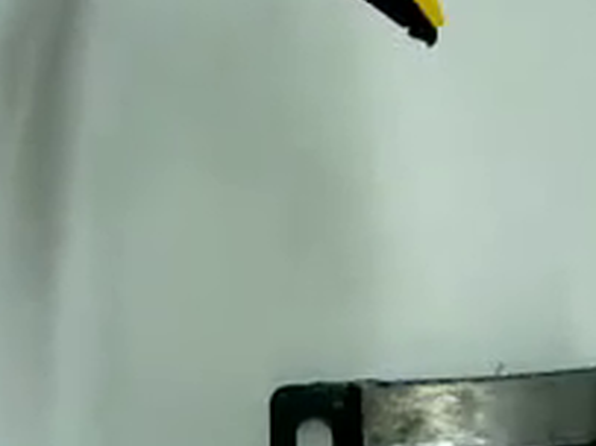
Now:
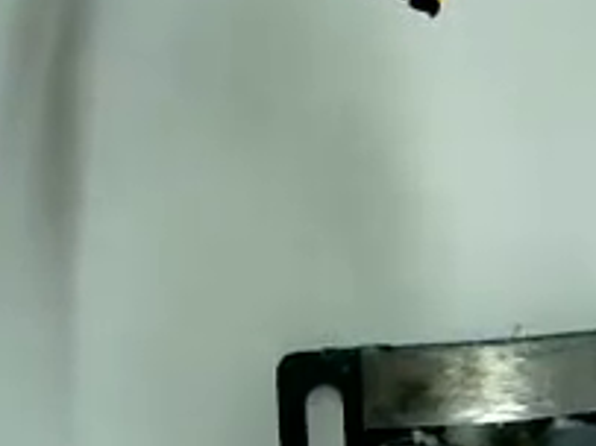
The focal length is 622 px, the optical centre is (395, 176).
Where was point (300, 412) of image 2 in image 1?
[291, 444]
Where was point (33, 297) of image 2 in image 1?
[14, 313]
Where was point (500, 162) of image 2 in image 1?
[486, 202]
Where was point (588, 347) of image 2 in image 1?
[575, 384]
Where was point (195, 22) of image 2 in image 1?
[189, 46]
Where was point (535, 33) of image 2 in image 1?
[523, 78]
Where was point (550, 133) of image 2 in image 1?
[535, 175]
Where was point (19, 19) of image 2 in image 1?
[9, 29]
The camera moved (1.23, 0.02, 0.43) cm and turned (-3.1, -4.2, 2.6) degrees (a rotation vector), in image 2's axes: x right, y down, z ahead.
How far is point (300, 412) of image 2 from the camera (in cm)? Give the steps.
Same point in image 1: (291, 444)
Lens distortion: too large to triangulate
Depth by eye ≈ 18.4 cm
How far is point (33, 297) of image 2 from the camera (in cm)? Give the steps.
Same point in image 1: (14, 313)
Lens distortion: too large to triangulate
Depth by eye ≈ 20.2 cm
